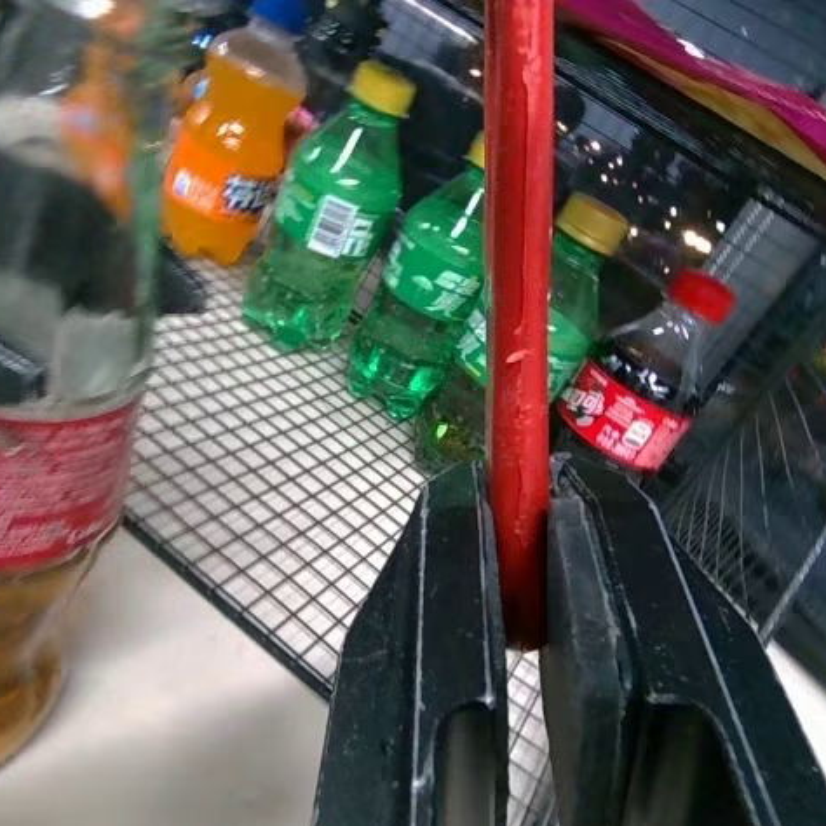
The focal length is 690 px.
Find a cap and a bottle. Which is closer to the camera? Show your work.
Cap: pixel (584, 218), depth ≈ 31.0 cm
Bottle: pixel (340, 190), depth ≈ 34.4 cm
Depths: 31.0 < 34.4
Closer to the camera: cap
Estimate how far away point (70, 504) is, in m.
0.128
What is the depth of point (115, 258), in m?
0.118
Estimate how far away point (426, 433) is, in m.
0.367
